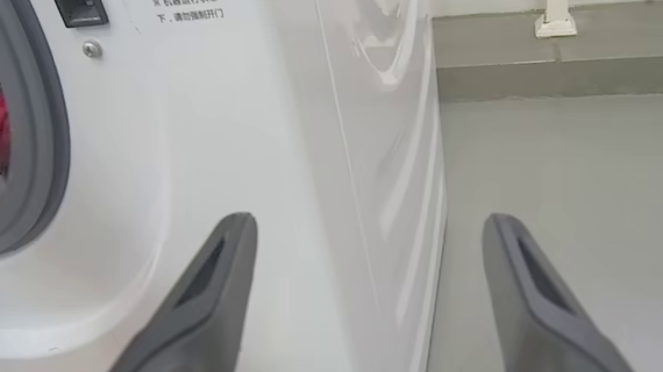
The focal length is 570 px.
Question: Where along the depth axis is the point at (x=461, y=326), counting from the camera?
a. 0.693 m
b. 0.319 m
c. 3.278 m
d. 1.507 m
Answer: a

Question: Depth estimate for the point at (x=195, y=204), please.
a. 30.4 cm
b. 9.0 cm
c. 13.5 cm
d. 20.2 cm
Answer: a

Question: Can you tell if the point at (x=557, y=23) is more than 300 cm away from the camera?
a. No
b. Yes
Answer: a

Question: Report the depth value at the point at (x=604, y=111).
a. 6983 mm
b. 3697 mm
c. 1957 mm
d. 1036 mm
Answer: d

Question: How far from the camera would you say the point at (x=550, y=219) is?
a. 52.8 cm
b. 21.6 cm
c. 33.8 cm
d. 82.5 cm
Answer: d

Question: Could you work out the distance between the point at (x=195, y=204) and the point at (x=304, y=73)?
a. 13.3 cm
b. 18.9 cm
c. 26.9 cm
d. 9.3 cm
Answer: d

